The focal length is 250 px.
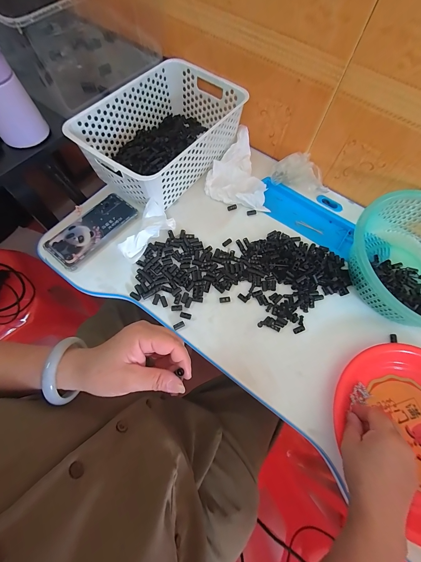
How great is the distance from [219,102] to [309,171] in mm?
256

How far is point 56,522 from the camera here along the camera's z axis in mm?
195

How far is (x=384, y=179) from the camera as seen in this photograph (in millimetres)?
463

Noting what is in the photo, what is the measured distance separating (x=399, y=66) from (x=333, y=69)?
92 millimetres

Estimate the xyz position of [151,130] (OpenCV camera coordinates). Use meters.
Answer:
(-0.141, -0.361, 0.577)

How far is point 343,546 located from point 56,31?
1.078 metres

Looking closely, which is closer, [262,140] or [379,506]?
[379,506]

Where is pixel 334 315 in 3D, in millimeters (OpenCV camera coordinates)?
(214, 58, 419)

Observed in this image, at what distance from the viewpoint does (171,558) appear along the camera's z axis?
0.751 ft

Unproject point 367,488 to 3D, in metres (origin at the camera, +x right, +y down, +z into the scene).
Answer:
(0.166, 0.219, 0.264)

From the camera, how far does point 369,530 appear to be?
0.791 feet

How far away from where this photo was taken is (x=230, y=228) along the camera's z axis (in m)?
0.481

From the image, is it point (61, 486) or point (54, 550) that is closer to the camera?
point (54, 550)

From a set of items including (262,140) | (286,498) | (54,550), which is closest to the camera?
(54,550)

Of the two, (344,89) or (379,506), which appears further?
(344,89)

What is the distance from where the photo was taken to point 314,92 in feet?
1.385

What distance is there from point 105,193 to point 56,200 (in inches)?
8.25

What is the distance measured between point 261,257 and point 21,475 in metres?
0.402

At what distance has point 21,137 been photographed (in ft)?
1.541

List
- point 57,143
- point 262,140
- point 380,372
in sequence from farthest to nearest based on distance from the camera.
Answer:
point 262,140 → point 57,143 → point 380,372

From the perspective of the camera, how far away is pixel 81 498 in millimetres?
216

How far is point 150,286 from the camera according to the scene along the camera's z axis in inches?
16.79

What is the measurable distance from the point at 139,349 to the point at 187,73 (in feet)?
1.973
